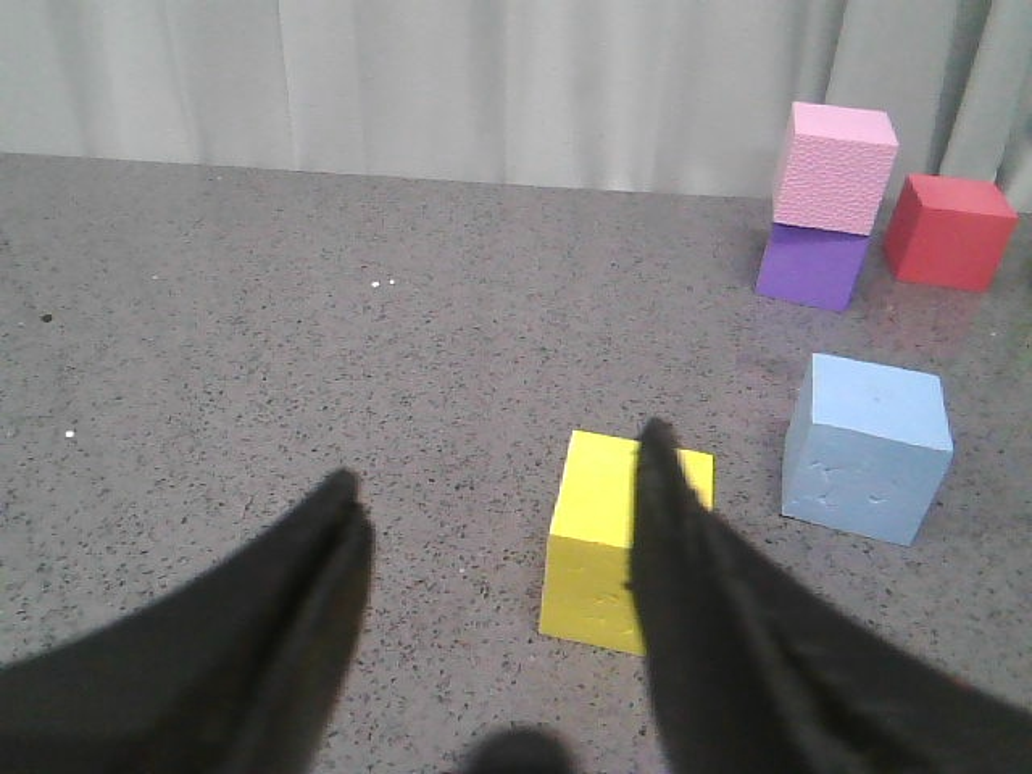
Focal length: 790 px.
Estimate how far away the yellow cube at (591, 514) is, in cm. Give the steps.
True span ≈ 8.5 cm
Opposite edges: (591, 432), (591, 644)
Span in the image = 644 − 432 = 212 px
Depth = focal length × true span / span in the image = 790 × 8.5 / 212 = 31.7 cm
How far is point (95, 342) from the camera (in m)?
0.48
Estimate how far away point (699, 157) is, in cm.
67.9
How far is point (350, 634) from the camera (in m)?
0.10
